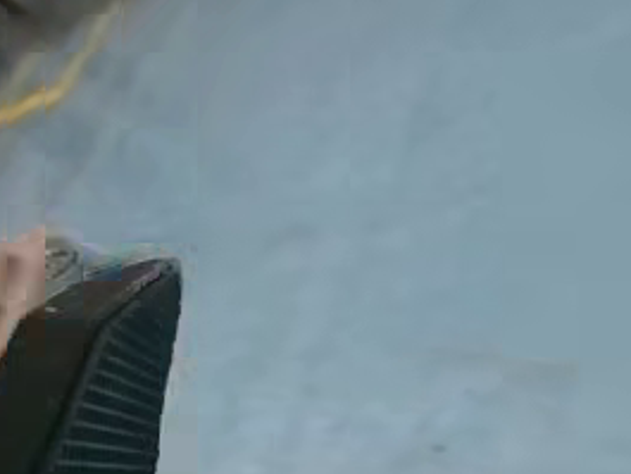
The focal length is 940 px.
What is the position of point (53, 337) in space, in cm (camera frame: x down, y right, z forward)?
(0.8, -2.2, 8.0)

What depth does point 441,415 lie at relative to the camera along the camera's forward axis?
23.9 cm

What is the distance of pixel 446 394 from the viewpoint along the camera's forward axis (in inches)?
9.56

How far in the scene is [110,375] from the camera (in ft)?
0.266

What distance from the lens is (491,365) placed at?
0.772 feet

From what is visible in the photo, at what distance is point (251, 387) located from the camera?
1.032 ft

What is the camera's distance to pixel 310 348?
0.300 m

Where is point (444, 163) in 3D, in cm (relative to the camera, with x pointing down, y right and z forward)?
(-2.4, 4.1, 30.1)

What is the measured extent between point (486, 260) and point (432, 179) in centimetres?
5.0

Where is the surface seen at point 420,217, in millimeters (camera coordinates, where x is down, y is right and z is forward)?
(-6, 33, 294)

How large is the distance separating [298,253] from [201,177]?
0.410 ft

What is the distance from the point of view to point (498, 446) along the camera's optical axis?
22.0 cm

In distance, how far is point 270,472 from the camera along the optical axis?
11.10 inches

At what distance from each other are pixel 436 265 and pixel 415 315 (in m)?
0.016

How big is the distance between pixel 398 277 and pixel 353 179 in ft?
0.207

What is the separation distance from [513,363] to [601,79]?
0.089 m

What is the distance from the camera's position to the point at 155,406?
0.097 m

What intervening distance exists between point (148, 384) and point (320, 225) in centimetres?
24.6
